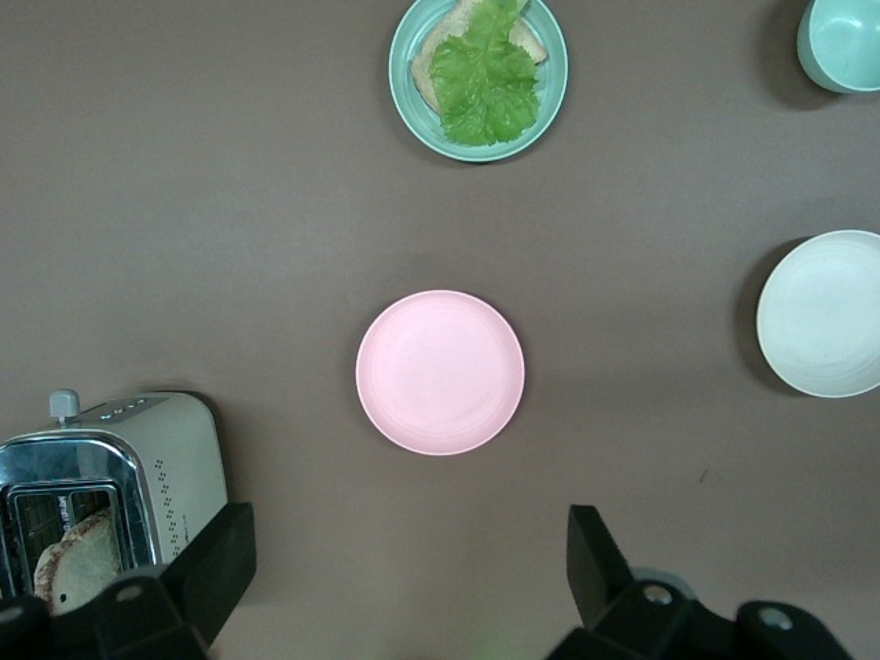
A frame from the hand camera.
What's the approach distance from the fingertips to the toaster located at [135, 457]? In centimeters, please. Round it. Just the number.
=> 32
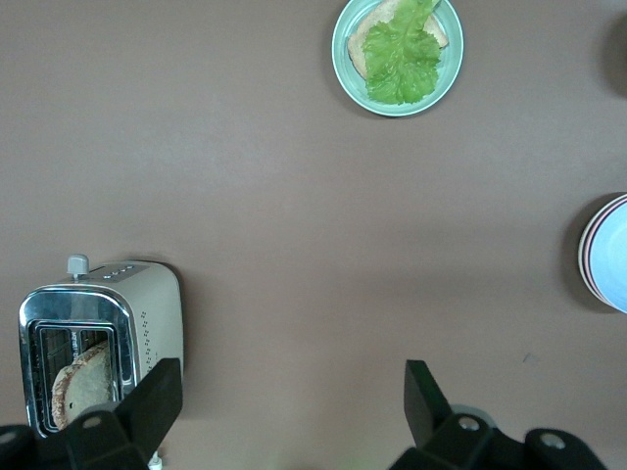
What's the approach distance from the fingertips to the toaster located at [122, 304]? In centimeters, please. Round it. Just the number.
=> 31
